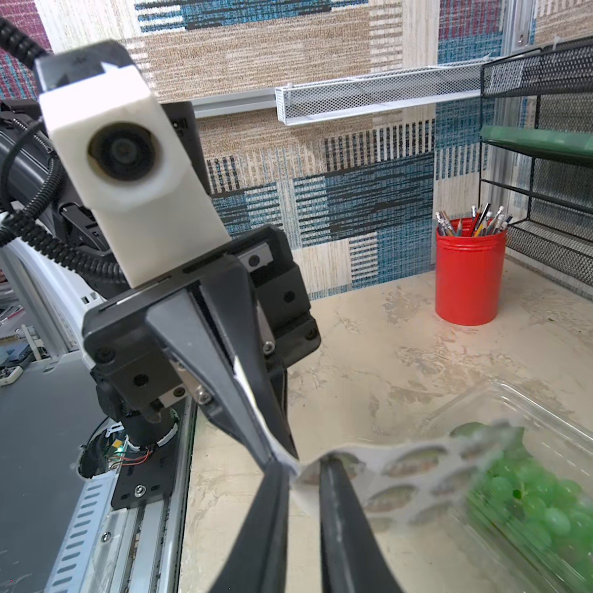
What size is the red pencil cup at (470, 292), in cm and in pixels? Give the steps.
Actual span ≈ 15.2 cm
Endpoints: (470, 236), (470, 325)
Span in pixels = 325 - 236 = 89 px
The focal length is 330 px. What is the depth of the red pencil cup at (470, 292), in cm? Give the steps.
Depth = focal length × actual span / span in pixels = 330 × 15.2 / 89 = 56.4 cm
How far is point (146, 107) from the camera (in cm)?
11.2
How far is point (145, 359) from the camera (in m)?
0.17
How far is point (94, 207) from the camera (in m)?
0.12
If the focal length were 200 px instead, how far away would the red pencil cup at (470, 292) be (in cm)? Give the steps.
Depth = focal length × actual span / span in pixels = 200 × 15.2 / 89 = 34.2 cm
